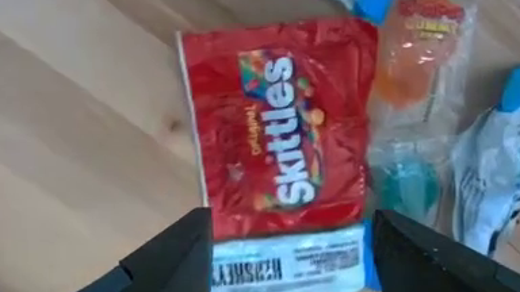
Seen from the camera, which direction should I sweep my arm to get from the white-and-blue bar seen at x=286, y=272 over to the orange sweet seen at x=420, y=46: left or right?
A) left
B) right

B

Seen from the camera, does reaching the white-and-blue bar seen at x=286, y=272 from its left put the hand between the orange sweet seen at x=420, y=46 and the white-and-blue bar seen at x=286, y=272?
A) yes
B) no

B

